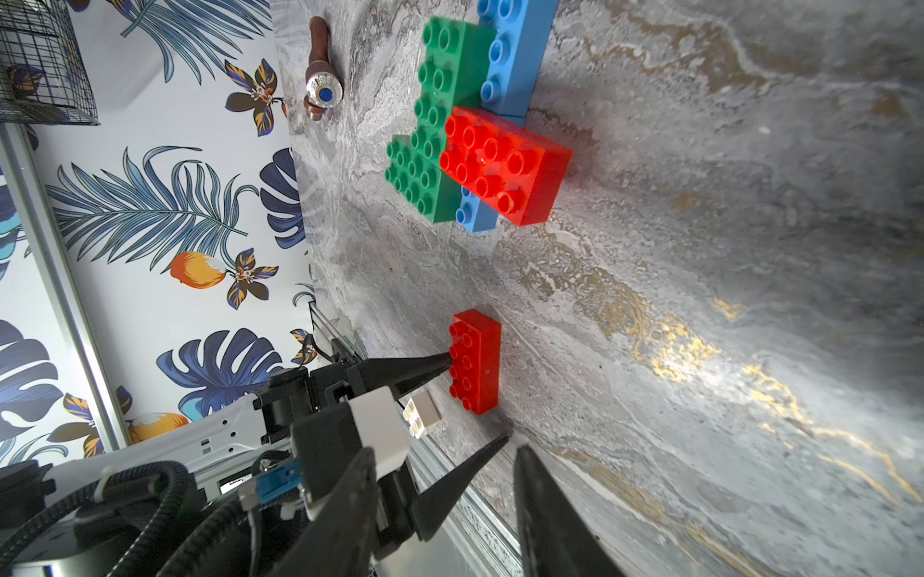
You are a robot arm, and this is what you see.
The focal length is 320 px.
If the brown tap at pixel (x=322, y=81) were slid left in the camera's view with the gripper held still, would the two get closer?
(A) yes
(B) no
(B)
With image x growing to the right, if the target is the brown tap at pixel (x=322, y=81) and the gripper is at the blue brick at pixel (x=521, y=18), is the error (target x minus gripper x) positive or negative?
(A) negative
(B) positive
(A)
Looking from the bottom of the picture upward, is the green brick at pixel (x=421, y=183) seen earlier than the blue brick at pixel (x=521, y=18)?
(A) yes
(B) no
(A)
